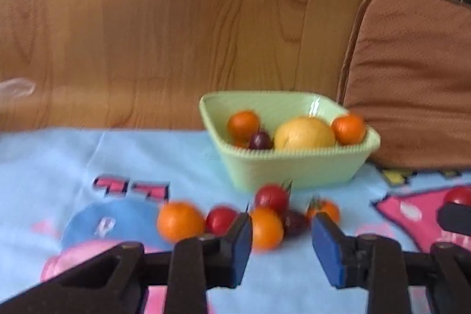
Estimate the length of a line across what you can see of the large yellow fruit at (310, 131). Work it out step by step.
Physical size ≈ 5.8 cm
Edges: (274, 135), (332, 130)
Apparent size = √((332 - 274)² + (135 - 130)²) = 58 px
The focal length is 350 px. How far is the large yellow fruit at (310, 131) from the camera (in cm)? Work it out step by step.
Depth = focal length · physical size / apparent size = 350 · 5.8 / 58 = 35.0 cm
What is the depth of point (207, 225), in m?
0.262
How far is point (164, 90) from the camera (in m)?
0.462
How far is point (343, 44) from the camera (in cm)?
49.5
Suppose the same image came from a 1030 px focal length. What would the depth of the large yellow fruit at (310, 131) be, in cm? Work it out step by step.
Depth = focal length · physical size / apparent size = 1030 · 5.8 / 58 = 103.0 cm
